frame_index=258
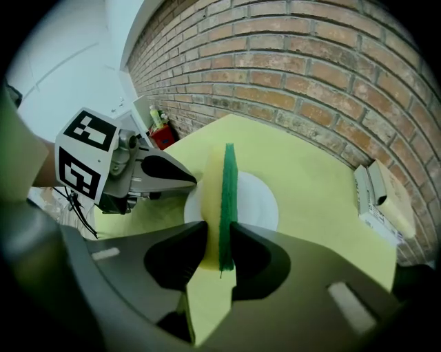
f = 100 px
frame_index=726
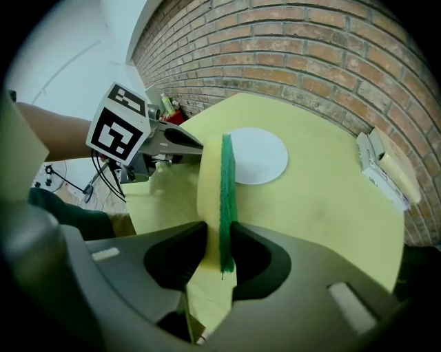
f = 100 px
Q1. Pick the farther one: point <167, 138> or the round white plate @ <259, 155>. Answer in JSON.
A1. {"result": "round white plate @ <259, 155>"}

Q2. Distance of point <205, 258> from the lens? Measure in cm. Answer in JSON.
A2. {"result_cm": 9.1}

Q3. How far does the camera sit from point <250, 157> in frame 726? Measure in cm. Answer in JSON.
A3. {"result_cm": 20.4}

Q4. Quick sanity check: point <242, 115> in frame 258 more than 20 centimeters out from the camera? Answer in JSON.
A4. {"result": true}

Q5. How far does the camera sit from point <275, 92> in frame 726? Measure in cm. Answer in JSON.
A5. {"result_cm": 32.5}

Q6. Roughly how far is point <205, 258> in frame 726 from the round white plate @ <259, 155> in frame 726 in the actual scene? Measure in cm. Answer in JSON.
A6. {"result_cm": 19.6}

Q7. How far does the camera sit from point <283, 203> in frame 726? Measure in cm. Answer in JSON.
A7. {"result_cm": 15.0}

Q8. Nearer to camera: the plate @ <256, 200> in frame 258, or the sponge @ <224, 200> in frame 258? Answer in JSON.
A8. {"result": "sponge"}

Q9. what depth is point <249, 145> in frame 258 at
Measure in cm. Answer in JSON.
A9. {"result_cm": 27.7}

